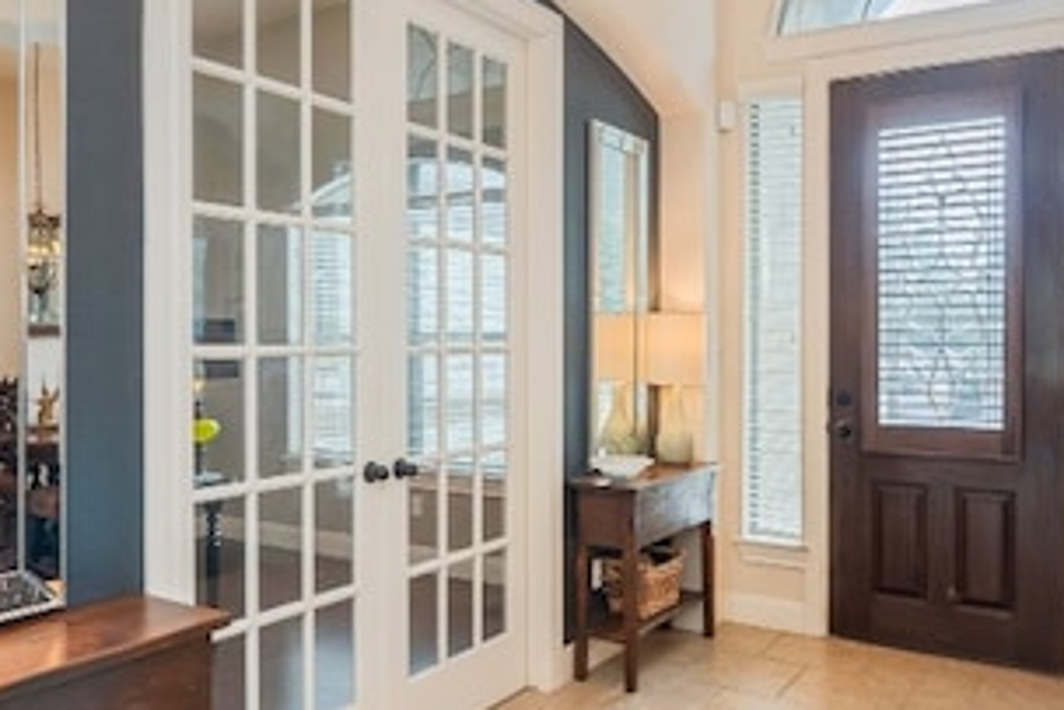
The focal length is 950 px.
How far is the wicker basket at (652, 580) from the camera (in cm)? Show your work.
Edges: (596, 583), (683, 583)
Real size: about 36.2 cm
Size in pixels = 683 - 596 = 87 px
Depth = focal length * real size / size in pixels = 950 * 36.2 / 87 = 395.3 cm
